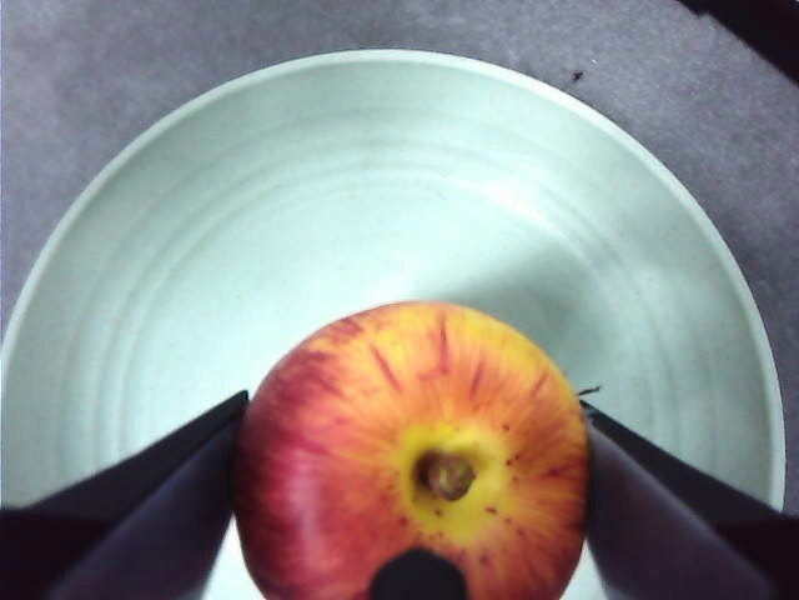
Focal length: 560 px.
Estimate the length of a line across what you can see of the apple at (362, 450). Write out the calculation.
True span ≈ 6.7 cm
Edges: (236, 450), (587, 450)
Span in pixels = 587 - 236 = 351 px
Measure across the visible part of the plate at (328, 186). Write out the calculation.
True span ≈ 18.8 cm
Edges: (30, 276), (742, 278)
Span in pixels = √((742 - 30)² + (278 - 276)²) = 712 px
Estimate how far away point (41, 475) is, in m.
0.15
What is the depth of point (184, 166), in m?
0.16
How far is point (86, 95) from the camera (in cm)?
18.7
